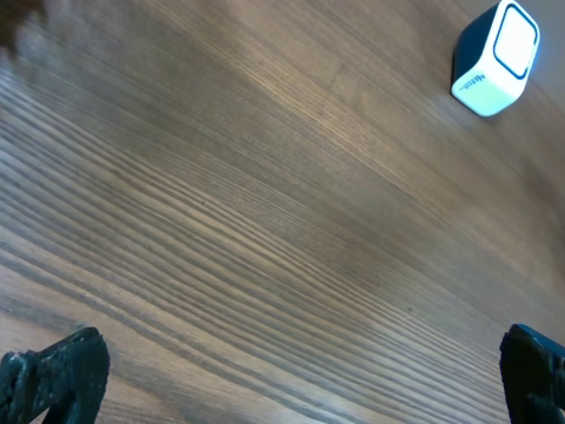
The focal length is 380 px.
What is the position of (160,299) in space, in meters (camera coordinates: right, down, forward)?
(-0.084, 0.061, 0.270)

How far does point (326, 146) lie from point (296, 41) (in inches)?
4.59

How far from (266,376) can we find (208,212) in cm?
13.3

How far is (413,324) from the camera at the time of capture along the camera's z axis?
374 millimetres

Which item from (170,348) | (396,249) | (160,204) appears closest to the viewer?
(170,348)

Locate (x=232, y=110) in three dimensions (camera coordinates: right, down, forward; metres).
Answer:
(-0.043, -0.089, 0.337)

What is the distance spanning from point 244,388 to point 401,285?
186mm

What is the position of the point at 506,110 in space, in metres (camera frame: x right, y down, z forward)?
(0.354, -0.161, 0.579)

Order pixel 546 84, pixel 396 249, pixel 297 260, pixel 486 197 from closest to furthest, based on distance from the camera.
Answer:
pixel 297 260 → pixel 396 249 → pixel 486 197 → pixel 546 84

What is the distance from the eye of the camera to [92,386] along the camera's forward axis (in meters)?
0.09

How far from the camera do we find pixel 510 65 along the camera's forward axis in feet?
1.57

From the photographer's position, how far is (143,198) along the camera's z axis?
0.924ft

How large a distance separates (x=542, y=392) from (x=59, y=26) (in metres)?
0.35

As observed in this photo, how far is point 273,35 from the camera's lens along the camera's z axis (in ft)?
1.25

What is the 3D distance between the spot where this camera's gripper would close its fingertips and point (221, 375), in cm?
20.4

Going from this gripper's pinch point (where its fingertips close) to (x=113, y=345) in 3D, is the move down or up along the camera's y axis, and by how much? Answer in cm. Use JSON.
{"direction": "down", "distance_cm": 5.1}

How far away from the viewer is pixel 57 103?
0.27 meters

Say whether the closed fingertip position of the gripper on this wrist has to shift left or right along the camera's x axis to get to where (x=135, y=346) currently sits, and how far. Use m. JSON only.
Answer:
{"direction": "left", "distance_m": 0.101}

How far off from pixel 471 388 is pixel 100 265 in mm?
377

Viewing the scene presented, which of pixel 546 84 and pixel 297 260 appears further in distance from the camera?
pixel 546 84

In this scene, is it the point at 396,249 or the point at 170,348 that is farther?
the point at 396,249

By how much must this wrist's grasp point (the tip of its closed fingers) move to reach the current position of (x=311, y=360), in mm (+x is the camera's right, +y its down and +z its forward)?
(19, 88, 216)

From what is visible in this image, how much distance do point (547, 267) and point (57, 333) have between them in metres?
0.59

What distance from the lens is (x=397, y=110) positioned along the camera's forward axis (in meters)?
0.45

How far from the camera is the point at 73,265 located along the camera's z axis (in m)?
0.25

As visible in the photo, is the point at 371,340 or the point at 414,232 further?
the point at 414,232

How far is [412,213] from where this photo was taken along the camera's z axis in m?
0.41
